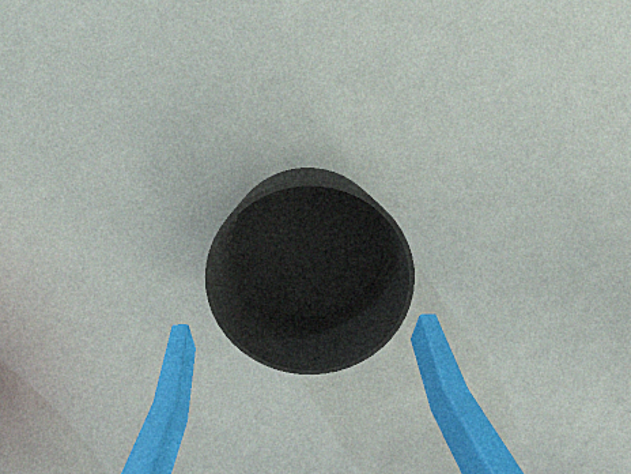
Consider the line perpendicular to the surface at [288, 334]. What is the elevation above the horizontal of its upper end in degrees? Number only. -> 2
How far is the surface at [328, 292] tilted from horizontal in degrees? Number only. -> 0
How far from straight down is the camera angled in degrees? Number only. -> 17
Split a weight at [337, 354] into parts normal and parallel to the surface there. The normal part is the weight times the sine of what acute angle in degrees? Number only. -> 2
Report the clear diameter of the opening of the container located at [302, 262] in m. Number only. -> 0.086
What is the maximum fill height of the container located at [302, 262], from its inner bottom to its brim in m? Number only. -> 0.052
